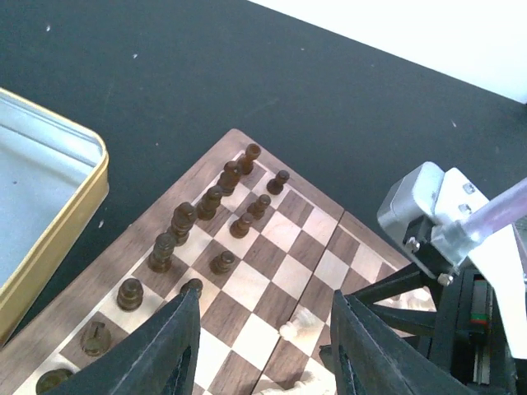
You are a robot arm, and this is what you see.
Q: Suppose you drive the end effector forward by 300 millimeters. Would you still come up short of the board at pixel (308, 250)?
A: No
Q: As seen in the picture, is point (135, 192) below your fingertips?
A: No
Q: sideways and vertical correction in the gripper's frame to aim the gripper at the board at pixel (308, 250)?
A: 37 millimeters right; 98 millimeters down
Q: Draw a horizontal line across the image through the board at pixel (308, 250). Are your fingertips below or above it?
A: Below
